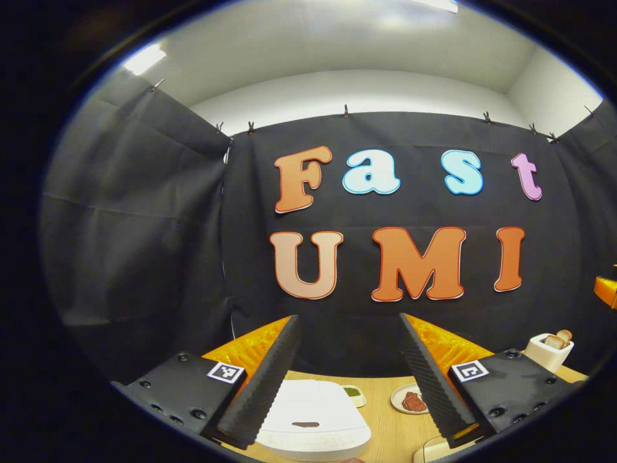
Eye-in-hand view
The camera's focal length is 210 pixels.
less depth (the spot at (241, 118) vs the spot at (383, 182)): spot at (383, 182)
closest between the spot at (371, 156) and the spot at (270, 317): spot at (371, 156)
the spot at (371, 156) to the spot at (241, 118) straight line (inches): 38.3
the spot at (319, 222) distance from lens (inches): 32.7
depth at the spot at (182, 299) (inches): 27.6
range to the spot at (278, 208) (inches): 36.4
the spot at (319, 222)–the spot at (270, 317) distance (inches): 22.6
